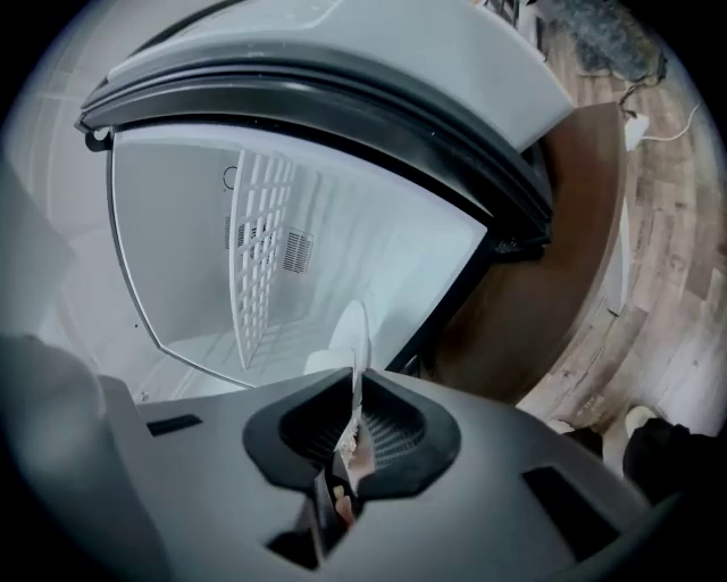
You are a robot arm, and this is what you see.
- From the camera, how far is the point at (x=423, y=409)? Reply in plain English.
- 6.1cm, roughly.
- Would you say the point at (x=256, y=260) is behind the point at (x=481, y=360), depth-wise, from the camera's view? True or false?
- true
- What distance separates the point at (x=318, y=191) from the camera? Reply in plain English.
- 29.4cm from the camera.
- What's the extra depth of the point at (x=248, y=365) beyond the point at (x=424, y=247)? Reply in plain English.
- My estimate is 8.8cm.
